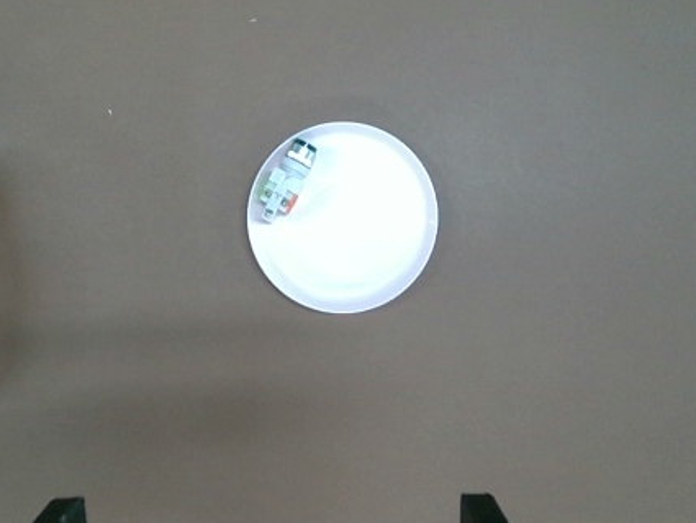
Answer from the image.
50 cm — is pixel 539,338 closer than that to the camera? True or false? False
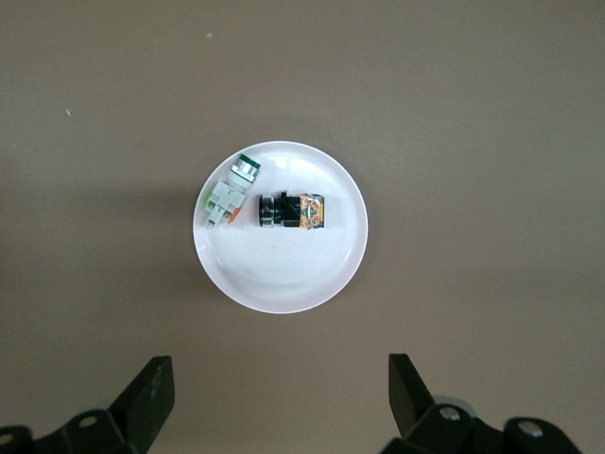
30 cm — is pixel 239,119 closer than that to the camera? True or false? False
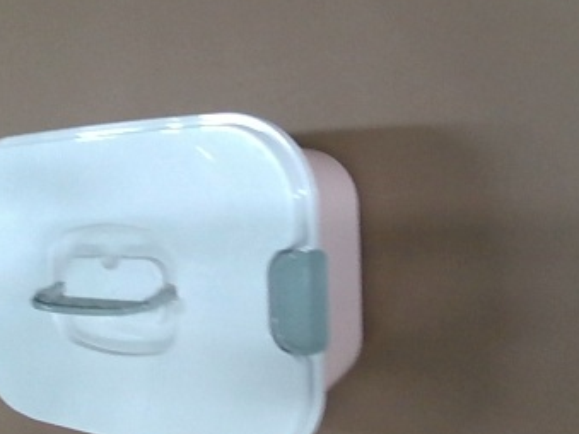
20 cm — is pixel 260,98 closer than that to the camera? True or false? False
